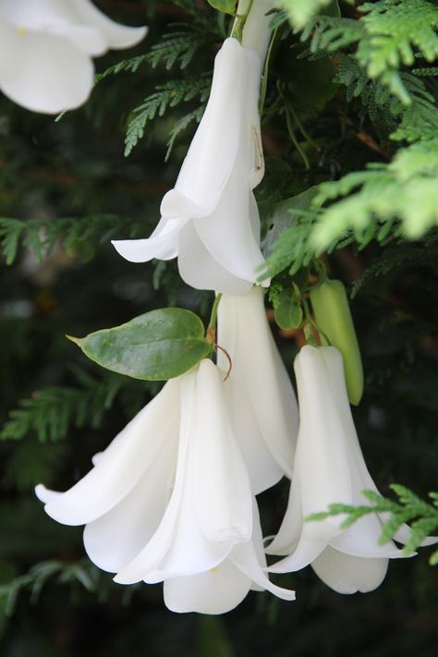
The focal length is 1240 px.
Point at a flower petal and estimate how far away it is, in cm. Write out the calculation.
Pixel: (177, 516)
Opposite edges: (170, 577), (196, 371)
Size in the image = sqrt((196 - 170)^2 + (577 - 371)^2) = 208 px
True size: about 7.1 cm
Distance = focal length * true size / size in the image = 1240 * 7.1 / 208 = 42.3 cm
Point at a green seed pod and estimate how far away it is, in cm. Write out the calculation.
Pixel: (339, 332)
Opposite edges: (322, 281), (358, 402)
Size in the image = sqrt((358 - 322)^2 + (402 - 281)^2) = 126 px
True size: about 4.8 cm
Distance = focal length * true size / size in the image = 1240 * 4.8 / 126 = 47.2 cm
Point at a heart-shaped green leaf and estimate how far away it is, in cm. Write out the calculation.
Pixel: (150, 345)
Opposite edges: (83, 350), (205, 339)
Size in the image = sqrt((205 - 83)^2 + (350 - 339)^2) = 122 px
True size: about 4.4 cm
Distance = focal length * true size / size in the image = 1240 * 4.4 / 122 = 44.7 cm
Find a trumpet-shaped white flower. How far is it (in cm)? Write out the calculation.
Pixel: (173, 501)
Opposite edges: (154, 399), (195, 610)
Size in the image = sqrt((195 - 154)^2 + (610 - 399)^2) = 215 px
True size: about 7.6 cm
Distance = focal length * true size / size in the image = 1240 * 7.6 / 215 = 43.8 cm
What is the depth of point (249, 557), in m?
0.43
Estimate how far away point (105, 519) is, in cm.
45.8
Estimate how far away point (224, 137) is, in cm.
42.9
